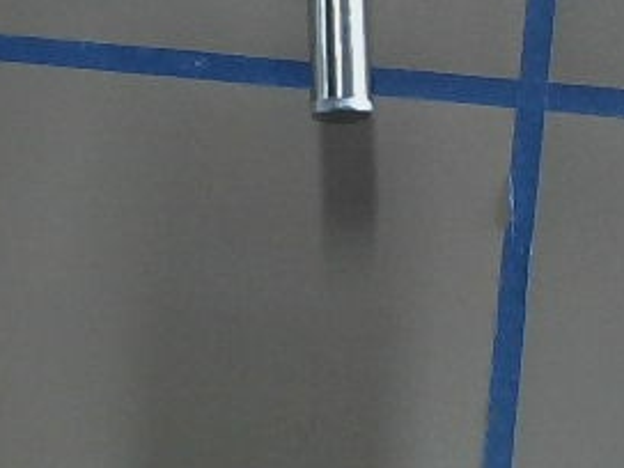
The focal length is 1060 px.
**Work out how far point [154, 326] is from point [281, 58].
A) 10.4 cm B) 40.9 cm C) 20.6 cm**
A

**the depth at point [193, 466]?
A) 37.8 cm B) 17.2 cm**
A

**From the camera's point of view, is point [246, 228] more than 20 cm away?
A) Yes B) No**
A

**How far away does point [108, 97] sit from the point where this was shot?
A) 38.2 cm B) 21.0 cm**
A

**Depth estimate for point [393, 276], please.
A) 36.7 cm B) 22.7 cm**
A

